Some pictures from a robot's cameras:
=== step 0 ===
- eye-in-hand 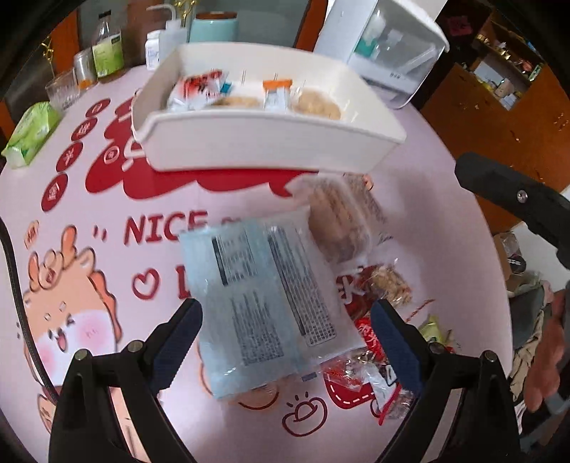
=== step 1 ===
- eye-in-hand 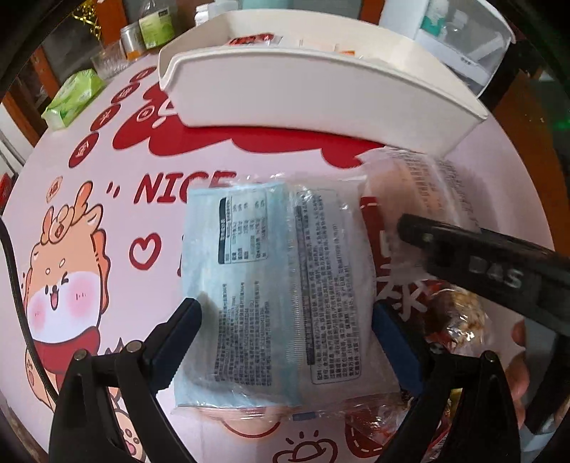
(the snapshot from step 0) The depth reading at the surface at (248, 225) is 0.187 metres.
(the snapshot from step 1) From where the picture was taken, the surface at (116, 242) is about 0.142 metres away.
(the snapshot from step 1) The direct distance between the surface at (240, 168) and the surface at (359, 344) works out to 0.152 metres.
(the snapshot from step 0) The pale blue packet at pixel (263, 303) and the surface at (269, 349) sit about 0.035 metres from each other.
